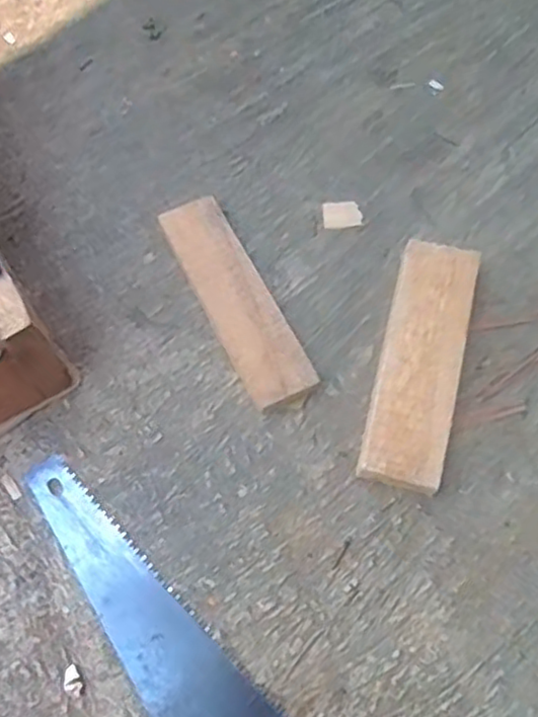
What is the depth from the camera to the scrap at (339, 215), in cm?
66.4
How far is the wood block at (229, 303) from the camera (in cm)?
61.9
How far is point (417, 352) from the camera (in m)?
0.58
